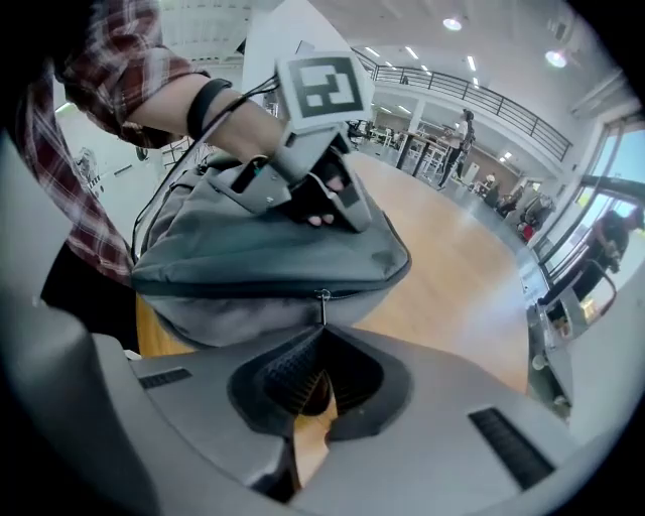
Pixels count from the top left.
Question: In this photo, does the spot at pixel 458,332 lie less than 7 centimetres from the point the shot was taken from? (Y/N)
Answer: N

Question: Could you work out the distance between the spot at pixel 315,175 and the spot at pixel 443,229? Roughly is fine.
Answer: 41 centimetres

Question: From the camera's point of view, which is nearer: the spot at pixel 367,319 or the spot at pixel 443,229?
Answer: the spot at pixel 367,319

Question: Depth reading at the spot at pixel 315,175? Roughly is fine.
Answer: 14 centimetres

